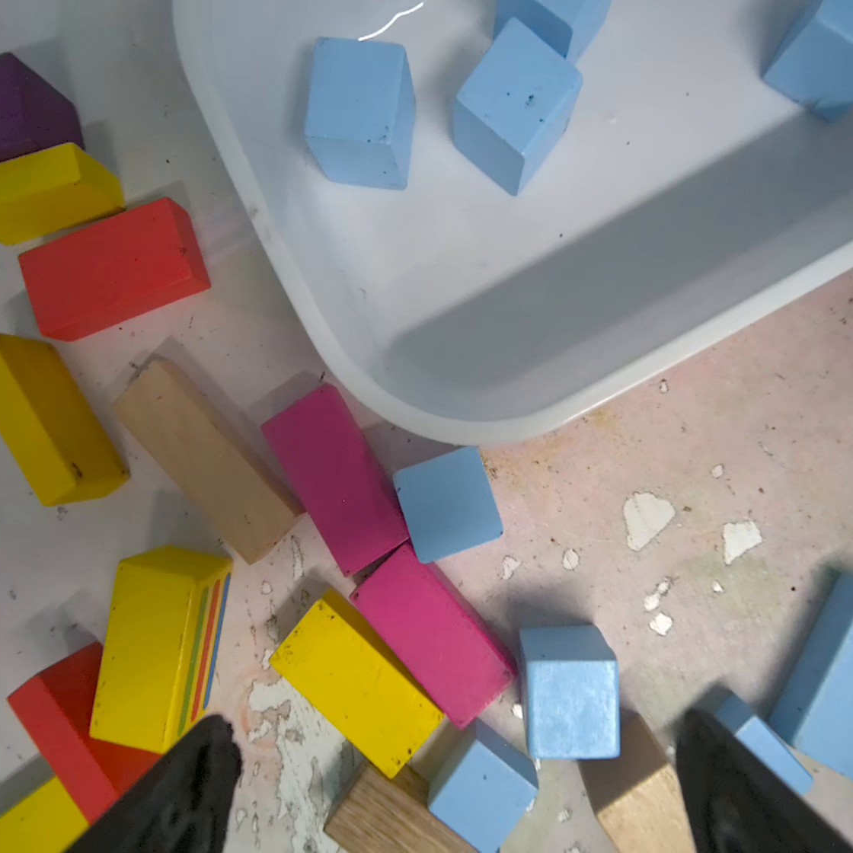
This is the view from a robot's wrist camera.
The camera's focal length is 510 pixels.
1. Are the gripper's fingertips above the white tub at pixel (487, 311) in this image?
no
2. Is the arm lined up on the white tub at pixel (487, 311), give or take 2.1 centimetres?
no
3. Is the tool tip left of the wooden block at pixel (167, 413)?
no
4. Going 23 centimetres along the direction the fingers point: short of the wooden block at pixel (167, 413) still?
no
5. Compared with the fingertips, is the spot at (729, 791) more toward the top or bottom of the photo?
bottom
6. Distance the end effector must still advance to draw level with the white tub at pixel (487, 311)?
12.6 centimetres
